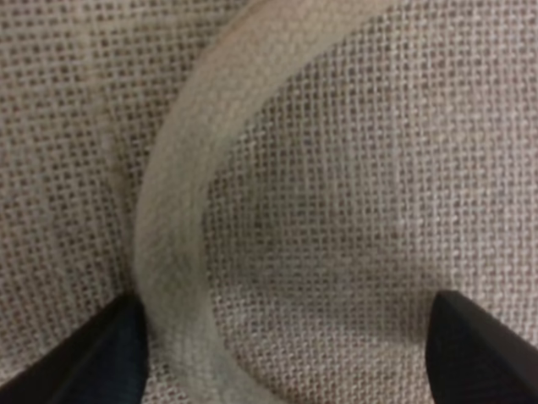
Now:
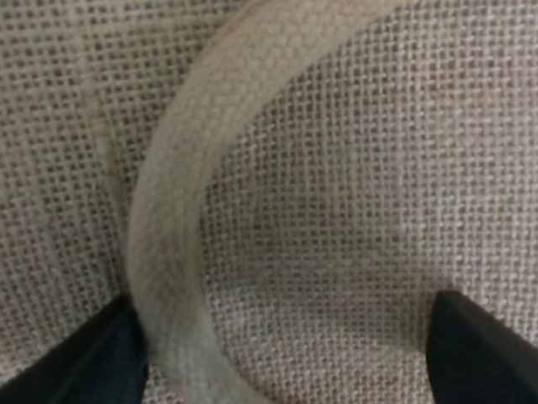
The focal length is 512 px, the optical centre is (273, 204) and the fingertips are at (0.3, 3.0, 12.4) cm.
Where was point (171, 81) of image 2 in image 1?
[174, 78]
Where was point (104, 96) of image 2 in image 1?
[109, 92]
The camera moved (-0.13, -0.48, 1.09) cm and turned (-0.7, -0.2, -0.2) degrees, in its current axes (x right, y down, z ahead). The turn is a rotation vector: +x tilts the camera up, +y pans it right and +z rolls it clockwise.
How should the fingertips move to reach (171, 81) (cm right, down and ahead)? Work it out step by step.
Same point in image 1: (174, 78)
Lens distortion: small
Corrected for the turn = (174, 78) rotated by (0.7, 0.2, 0.2) degrees = (176, 71)
Disparity in y = 71 − 81 = -10 px
Pixels from centre = 71 − 204 = -133 px
Depth = (focal length × move down − pixels from centre × move ahead) ÷ disparity = (512 × (-0.48) − (-133) × 1.09) ÷ (-10) = (-245.76 − (-144.97)) ÷ (-10) = -100.79 ÷ (-10) = 10.1 cm
Right of the camera = (x − centre x) × depth ÷ focal length = (171 − 273) × 10.1 ÷ 512 = -2.0 cm
Down from the camera = (y − centre y) × depth ÷ focal length = (81 − 204) × 10.1 ÷ 512 = -2.4 cm
From the fingertips = (right, down, depth) − fingertips = (-2.0, -2.4, 10.1) − (0.3, 3.0, 12.4) = (-2.3, -5.4, -2.3) cm
Between the fingers? no
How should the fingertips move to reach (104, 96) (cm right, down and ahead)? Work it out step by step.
Same point in image 1: (109, 92)
Lens distortion: small, but there's too little parallax to triangulate reliably
Estimated depth ≈ 10.6 cm
Right of the camera = (x − centre x) × depth ÷ focal length = (104 − 273) × 10.6 ÷ 512 = -3.5 cm
Down from the camera = (y − centre y) × depth ÷ focal length = (96 − 204) × 10.6 ÷ 512 = -2.2 cm
From the fingertips = (right, down, depth) − fingertips = (-3.5, -2.2, 10.6) − (0.3, 3.0, 12.4) = (-3.8, -5.2, -1.8) cm
Between the fingers? no
